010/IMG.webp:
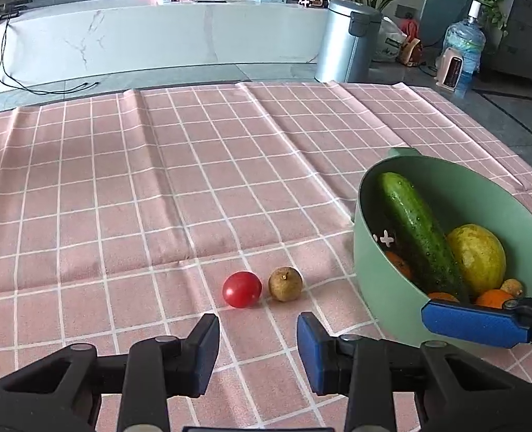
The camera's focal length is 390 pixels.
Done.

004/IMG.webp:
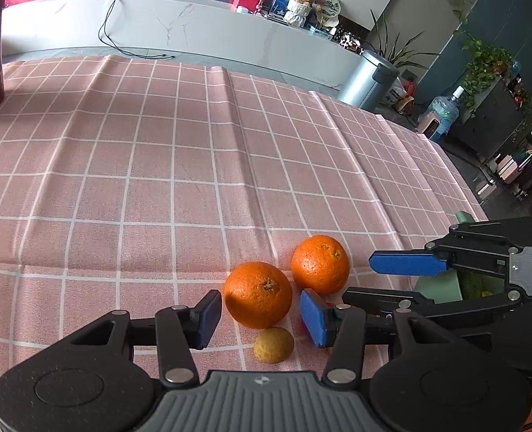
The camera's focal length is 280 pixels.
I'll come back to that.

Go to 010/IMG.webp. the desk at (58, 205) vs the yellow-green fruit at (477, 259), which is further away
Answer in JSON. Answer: {"value": "desk"}
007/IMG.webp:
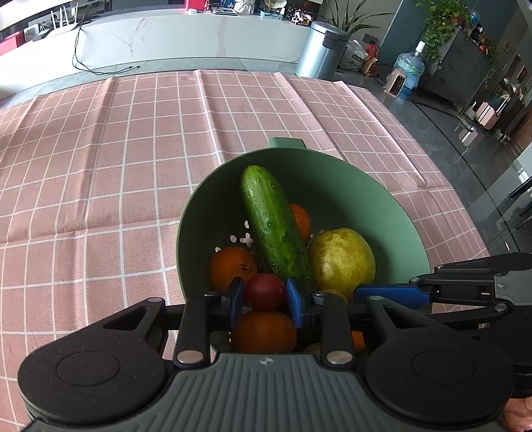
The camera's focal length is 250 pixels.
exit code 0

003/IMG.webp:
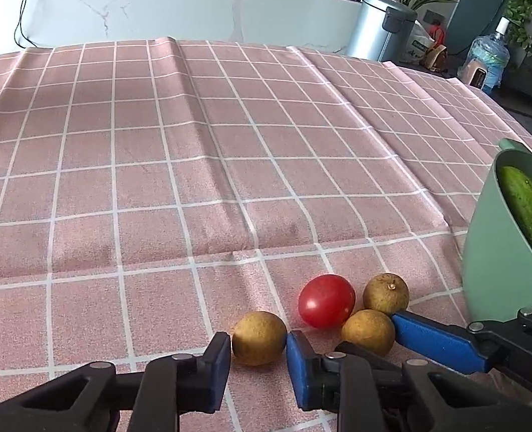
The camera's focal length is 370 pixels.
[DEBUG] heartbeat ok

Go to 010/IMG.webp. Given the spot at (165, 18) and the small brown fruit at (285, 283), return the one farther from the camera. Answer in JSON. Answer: {"value": "spot at (165, 18)"}
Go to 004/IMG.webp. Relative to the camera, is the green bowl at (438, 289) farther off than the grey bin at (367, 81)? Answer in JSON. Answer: {"value": false}
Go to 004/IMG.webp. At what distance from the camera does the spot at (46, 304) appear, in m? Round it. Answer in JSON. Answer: {"value_m": 0.12}
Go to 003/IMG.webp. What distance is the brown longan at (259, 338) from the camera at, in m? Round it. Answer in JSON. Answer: {"value_m": 0.15}
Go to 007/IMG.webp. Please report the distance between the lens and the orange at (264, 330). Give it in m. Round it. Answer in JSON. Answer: {"value_m": 0.15}
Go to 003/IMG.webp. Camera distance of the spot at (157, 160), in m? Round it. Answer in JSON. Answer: {"value_m": 0.25}
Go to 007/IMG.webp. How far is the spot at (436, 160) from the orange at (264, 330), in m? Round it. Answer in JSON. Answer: {"value_m": 1.67}
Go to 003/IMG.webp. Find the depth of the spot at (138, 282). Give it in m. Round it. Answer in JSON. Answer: {"value_m": 0.18}
